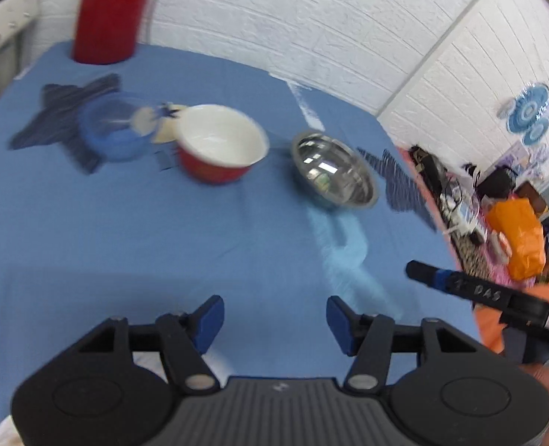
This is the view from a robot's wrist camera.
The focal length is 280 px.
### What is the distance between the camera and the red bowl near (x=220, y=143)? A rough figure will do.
about 35cm

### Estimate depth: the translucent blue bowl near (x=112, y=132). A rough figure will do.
about 30cm

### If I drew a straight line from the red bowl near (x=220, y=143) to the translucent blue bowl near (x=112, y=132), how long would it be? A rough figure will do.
about 15cm

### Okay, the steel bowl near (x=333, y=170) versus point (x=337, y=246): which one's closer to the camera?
point (x=337, y=246)

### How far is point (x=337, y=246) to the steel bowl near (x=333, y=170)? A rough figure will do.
about 13cm

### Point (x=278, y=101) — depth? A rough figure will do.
about 52cm

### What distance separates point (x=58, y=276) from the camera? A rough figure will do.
about 19cm

